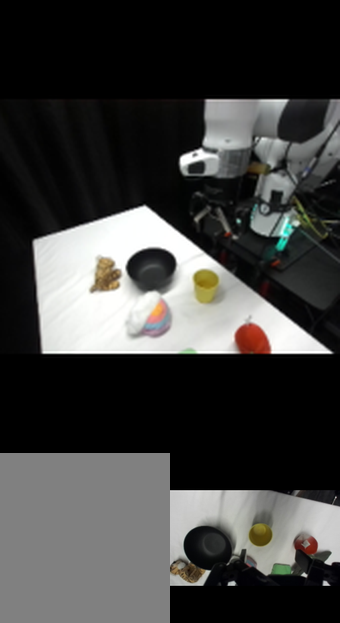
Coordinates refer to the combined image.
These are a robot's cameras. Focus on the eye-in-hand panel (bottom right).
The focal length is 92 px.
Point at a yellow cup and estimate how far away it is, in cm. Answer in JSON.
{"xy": [260, 535], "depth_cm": 37.7}
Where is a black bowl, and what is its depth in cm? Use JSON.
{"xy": [208, 546], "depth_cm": 39.3}
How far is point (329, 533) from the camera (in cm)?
38.6
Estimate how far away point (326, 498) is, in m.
1.084
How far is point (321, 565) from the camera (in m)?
0.098
